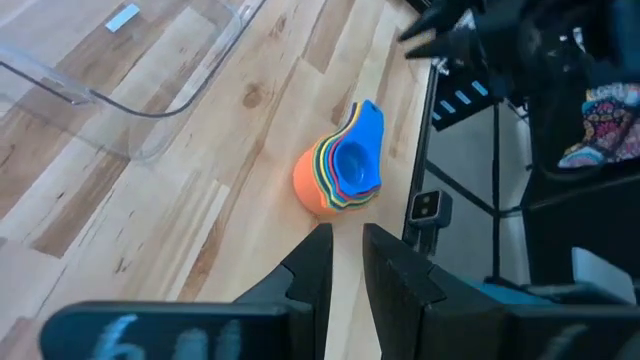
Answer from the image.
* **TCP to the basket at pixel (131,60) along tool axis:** 230 mm
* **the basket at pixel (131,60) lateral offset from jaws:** 193 mm to the left
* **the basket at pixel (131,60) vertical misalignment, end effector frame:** 61 mm up
